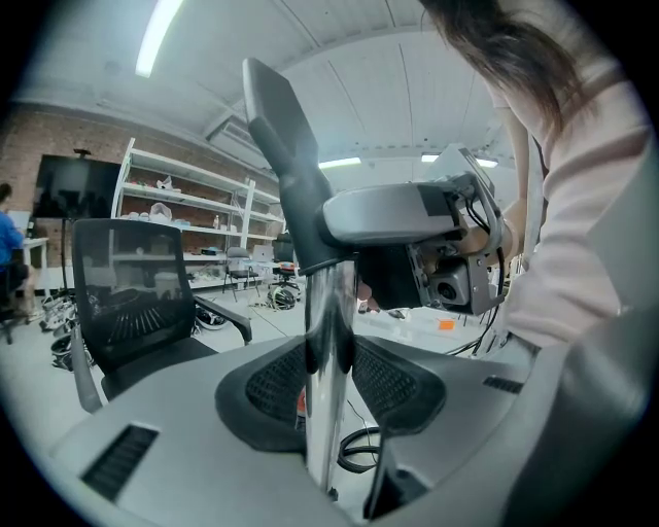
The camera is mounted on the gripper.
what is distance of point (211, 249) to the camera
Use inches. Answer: About 91.2 inches.
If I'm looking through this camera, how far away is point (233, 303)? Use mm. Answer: About 2122 millimetres.
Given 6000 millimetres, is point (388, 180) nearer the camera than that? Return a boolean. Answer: True
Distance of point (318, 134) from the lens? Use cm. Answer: About 239.5 centimetres.
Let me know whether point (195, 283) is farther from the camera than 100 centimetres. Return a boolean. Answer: True
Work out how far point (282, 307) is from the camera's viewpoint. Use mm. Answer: About 2279 millimetres.
